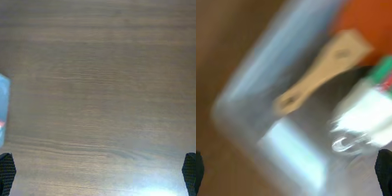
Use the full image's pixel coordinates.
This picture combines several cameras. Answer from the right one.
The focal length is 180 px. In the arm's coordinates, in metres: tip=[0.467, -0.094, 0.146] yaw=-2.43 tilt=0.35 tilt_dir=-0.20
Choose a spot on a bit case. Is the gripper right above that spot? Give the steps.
Bit case: pixel (386, 103)
Spot straight below the gripper: (315, 100)
Gap right in the picture ≈ 0.073 m
Gap up in the picture ≈ 0.011 m
Picture right, in the arm's axes = (cos(yaw), sin(yaw)) = (cos(-2.43), sin(-2.43)) = (-0.757, -0.653)
Picture up, in the arm's axes = (-sin(yaw), cos(yaw)) = (0.653, -0.757)
Move = gap right × picture right + gap up × picture up = 0.073 × (-0.757, -0.653) + 0.011 × (0.653, -0.757) = (-0.048, -0.056) m
New position = tip + move = (0.467, -0.094) + (-0.048, -0.056) = (0.419, -0.150) m
Distance to move = √((-0.048)² + (-0.056)²) = 0.074 m
Lined up (within 0.02 m)? 0.074 ≥ 0.02, so no
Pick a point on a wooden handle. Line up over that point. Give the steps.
Wooden handle: pixel (321, 75)
Spot straight below the gripper: (315, 100)
Gap right in the picture ≈ 0.008 m
Gap up in the picture ≈ 0.035 m
Picture right, in the arm's axes = (cos(yaw), sin(yaw)) = (cos(-2.43), sin(-2.43)) = (-0.757, -0.653)
Picture up, in the arm's axes = (-sin(yaw), cos(yaw)) = (0.653, -0.757)
Move = gap right × picture right + gap up × picture up = 0.008 × (-0.757, -0.653) + 0.035 × (0.653, -0.757) = (0.017, -0.032) m
New position = tip + move = (0.467, -0.094) + (0.017, -0.032) = (0.484, -0.126) m
Distance to move = √(0.017² + (-0.032)²) = 0.036 m
Already lined up (within 0.02 m)? 0.036 ≥ 0.02, so no
